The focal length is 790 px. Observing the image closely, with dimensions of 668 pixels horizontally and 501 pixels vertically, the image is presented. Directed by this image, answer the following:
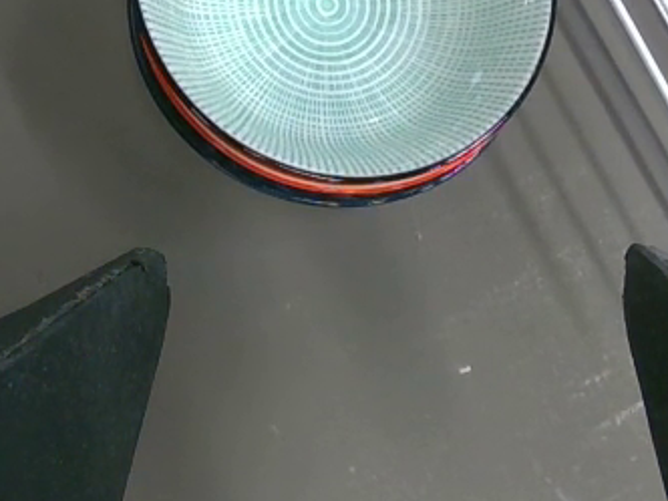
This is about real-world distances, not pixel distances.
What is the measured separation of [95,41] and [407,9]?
0.11m

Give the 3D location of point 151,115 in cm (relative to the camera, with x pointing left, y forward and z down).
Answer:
(6.2, 26.9, -4.6)

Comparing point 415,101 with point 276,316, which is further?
point 276,316

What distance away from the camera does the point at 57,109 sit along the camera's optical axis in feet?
0.87

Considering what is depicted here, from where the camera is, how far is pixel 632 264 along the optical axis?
0.14 metres

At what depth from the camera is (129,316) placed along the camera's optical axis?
0.437 feet

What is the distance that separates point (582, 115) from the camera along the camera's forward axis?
0.948 ft

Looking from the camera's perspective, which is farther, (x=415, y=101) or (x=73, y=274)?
(x=73, y=274)

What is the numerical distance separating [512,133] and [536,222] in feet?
0.11

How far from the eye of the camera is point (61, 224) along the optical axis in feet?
0.86

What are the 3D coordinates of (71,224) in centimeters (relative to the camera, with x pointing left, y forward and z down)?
(8.6, 26.4, -0.9)

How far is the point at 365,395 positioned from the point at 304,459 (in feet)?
0.09

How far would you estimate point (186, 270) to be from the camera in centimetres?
26.8

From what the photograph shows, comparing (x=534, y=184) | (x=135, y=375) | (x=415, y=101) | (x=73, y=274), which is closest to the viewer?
(x=135, y=375)

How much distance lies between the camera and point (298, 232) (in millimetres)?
272

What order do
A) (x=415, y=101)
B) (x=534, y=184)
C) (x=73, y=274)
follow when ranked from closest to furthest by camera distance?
(x=415, y=101), (x=73, y=274), (x=534, y=184)

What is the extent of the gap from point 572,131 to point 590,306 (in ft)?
0.21

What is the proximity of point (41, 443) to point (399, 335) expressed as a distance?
18.2cm

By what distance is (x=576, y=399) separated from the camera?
0.28m

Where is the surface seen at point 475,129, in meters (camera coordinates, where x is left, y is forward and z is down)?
(-0.037, 0.203, -0.032)

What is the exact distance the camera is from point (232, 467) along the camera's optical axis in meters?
0.27

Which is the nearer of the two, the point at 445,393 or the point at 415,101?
the point at 415,101

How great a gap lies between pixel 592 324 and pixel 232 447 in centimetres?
13.3
